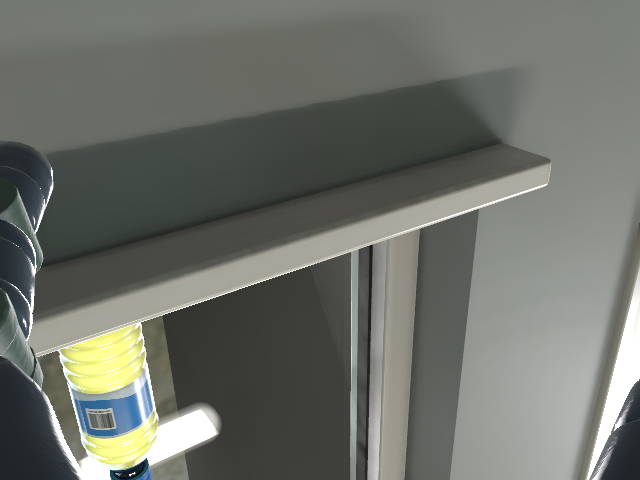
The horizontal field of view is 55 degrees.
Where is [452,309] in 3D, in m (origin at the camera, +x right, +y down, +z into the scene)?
(0.157, 0.082, 0.726)

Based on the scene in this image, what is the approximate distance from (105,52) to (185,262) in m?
0.14

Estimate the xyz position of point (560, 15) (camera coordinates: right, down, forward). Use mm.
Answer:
(236, -221, 602)

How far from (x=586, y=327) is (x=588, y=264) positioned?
11.6 cm

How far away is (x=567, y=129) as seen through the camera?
2.226 feet

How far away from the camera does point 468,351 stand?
0.73 metres

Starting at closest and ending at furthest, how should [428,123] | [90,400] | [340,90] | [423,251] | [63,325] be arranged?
[63,325]
[90,400]
[340,90]
[428,123]
[423,251]

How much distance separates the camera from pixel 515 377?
821 millimetres

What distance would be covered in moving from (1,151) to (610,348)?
1.01m

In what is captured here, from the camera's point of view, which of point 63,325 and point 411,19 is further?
point 411,19

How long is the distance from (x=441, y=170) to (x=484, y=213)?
0.12 meters

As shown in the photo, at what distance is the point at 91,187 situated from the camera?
0.41 metres

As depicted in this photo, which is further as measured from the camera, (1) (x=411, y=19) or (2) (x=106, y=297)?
(1) (x=411, y=19)

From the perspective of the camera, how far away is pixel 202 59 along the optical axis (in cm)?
41.8

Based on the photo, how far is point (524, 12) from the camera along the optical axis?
573mm

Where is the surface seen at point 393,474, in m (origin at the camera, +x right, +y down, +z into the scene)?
(0.108, 0.344, 0.900)

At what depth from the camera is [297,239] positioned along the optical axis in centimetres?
44.6

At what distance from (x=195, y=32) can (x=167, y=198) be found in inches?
4.59

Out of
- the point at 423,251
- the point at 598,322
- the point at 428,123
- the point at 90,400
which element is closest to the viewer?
the point at 90,400

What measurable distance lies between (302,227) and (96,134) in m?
0.16

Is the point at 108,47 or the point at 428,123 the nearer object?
the point at 108,47

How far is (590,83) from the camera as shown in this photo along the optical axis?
2.200 feet

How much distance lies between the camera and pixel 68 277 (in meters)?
0.40
